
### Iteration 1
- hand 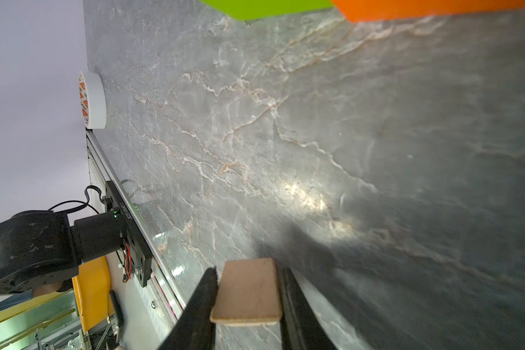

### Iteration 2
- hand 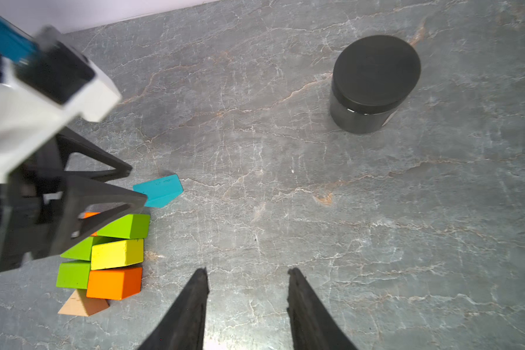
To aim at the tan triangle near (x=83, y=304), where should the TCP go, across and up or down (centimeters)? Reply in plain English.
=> 20.9 cm to the left and 16.9 cm down, roughly.
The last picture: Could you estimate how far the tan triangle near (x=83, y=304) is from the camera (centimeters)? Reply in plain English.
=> The depth is 25.2 cm.
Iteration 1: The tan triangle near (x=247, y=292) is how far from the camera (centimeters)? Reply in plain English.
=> Roughly 8.2 cm from the viewpoint.
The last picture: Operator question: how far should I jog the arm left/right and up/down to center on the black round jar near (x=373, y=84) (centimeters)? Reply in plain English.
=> Roughly 11.4 cm to the right and 7.3 cm up.
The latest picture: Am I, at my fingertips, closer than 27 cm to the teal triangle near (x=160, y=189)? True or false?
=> True
